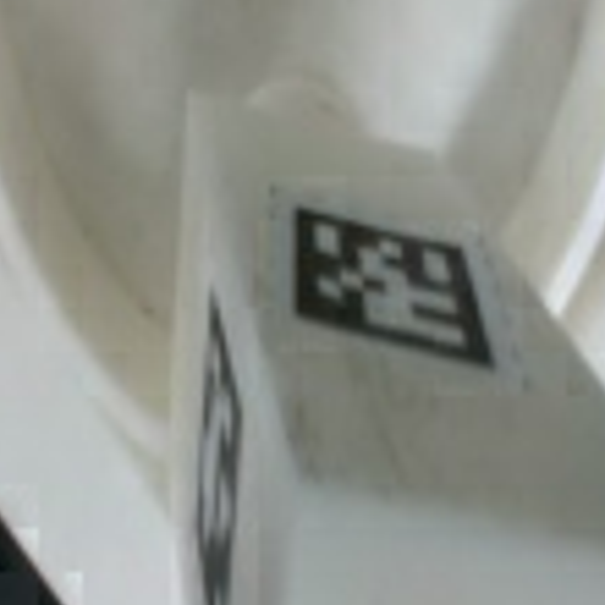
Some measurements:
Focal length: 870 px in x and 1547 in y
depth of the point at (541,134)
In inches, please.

About 5.8 in.

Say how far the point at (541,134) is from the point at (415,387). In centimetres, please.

Straight line: 7.1 cm.

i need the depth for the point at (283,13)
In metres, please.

Its depth is about 0.143 m.

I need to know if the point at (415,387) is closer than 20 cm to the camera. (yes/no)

Yes

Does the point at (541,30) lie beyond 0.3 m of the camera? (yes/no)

No

